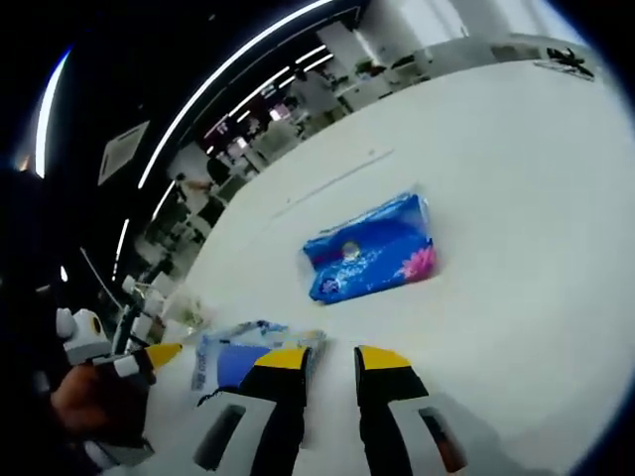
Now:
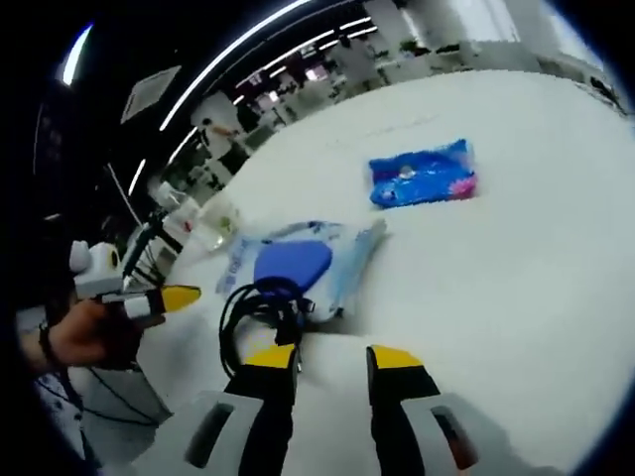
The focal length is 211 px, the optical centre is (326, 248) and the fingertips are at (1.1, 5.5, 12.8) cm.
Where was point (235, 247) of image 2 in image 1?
[199, 344]
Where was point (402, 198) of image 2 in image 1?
[346, 290]
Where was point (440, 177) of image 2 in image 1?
[390, 252]
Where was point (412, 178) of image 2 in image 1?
[357, 260]
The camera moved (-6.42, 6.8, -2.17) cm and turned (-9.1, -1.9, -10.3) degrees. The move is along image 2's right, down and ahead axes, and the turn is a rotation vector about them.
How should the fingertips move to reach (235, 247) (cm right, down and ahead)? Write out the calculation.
In image 1: (199, 344)
Lens distortion: too large to triangulate
Depth by eye ≈ 29.4 cm
Right of the camera ≈ -13.6 cm
Down from the camera ≈ -0.2 cm
From the fingertips = (right, down, depth) - fingertips = (-13.6, -0.2, 29.4) - (1.1, 5.5, 12.8) = (-14.7, -5.7, 16.6) cm
Between the fingers? no
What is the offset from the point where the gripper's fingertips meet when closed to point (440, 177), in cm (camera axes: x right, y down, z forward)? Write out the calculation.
In image 1: (390, 252)
Lens distortion: too large to triangulate
Depth by eye ≈ 20.9 cm
Right of the camera ≈ 13.1 cm
Down from the camera ≈ -8.3 cm
From the fingertips = (right, down, depth) - fingertips = (13.1, -8.3, 20.9) - (1.1, 5.5, 12.8) = (12.0, -13.8, 8.1) cm
Between the fingers? no
